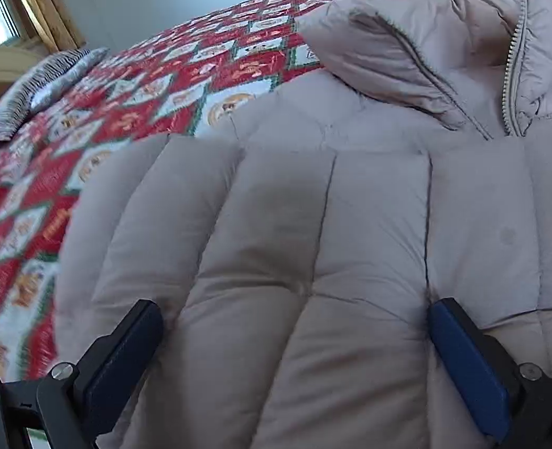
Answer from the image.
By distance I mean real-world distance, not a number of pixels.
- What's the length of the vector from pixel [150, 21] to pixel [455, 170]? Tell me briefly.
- Best guess: 2283 millimeters.
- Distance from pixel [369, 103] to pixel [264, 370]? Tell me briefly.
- Estimated: 177 millimeters.
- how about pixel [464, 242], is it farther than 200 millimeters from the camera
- no
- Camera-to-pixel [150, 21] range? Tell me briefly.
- Somewhere near 1742 millimeters.
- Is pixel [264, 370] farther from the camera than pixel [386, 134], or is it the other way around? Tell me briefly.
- Pixel [386, 134] lies farther out.
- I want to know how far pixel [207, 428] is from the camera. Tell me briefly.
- Depth: 80 millimeters.
